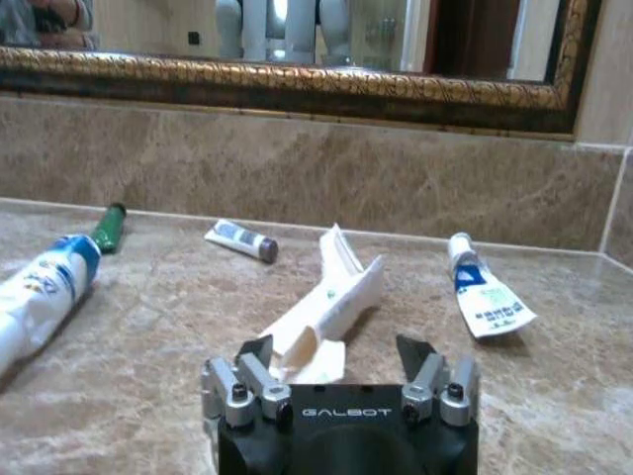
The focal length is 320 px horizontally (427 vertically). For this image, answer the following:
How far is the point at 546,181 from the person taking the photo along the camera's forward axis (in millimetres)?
478

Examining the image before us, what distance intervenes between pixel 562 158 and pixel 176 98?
0.57 m

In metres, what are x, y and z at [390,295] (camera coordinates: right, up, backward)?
(0.077, -0.041, -0.346)

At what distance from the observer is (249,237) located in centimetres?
39.9

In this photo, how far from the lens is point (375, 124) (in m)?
0.48

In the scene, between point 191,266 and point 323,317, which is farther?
point 191,266

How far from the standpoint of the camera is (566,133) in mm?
465

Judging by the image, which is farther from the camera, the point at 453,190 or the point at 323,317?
the point at 453,190

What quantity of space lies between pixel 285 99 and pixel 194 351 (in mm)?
315

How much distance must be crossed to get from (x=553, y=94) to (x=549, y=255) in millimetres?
172

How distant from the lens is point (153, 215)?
0.51 meters

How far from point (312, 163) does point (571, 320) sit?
0.35 metres

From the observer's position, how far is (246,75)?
459mm

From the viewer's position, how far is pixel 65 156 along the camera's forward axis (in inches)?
20.07

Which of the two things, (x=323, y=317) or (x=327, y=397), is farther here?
(x=323, y=317)

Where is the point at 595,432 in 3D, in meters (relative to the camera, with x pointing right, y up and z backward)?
(0.180, -0.091, -0.208)

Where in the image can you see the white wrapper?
(326, 302)

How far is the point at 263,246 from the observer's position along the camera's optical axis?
386 mm
